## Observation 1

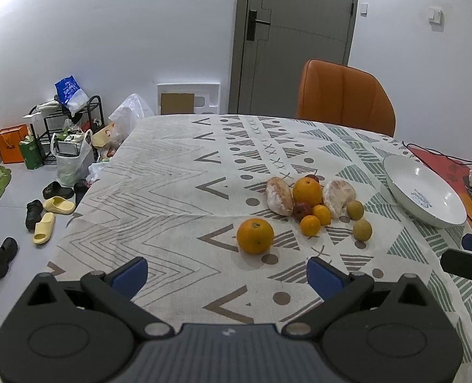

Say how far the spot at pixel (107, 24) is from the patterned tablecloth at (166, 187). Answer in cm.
169

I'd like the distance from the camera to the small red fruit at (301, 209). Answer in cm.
29

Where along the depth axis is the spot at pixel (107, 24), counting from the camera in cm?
121

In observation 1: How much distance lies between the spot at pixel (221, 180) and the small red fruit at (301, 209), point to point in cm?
12

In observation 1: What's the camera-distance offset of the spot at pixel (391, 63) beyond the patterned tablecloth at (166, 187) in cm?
75

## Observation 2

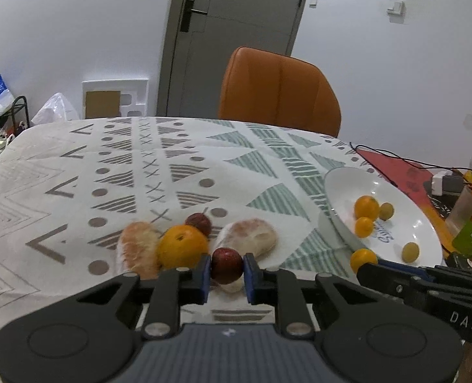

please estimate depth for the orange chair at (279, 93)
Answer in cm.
76

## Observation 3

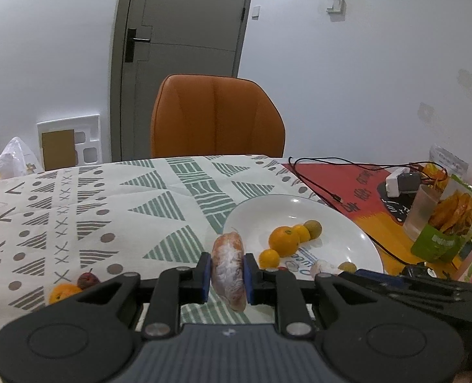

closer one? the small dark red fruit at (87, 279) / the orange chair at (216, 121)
small dark red fruit

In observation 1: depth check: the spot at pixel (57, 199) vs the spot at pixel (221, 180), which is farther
spot at pixel (57, 199)

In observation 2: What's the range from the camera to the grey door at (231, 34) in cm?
135

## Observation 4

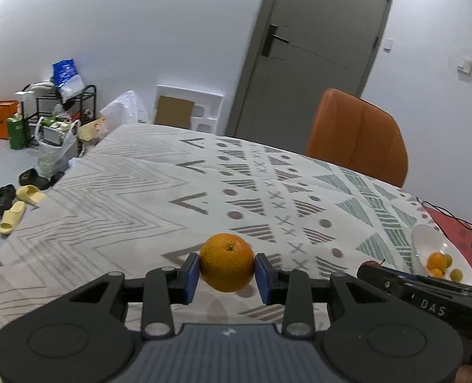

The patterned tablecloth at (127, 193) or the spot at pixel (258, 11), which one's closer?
patterned tablecloth at (127, 193)

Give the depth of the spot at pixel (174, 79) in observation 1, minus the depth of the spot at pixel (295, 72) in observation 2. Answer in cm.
82

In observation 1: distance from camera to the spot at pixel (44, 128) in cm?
152

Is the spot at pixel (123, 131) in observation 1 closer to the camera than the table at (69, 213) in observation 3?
no

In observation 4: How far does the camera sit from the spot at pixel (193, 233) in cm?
23

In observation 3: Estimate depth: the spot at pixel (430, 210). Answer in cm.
33

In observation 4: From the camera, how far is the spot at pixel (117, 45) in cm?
126

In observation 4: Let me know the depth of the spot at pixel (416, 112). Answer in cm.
100

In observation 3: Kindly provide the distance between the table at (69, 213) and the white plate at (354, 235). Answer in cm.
40

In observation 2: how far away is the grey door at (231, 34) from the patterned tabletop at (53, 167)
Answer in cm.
151

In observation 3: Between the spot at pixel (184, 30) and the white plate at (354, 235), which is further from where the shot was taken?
spot at pixel (184, 30)

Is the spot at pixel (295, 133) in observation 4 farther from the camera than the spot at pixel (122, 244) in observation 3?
yes

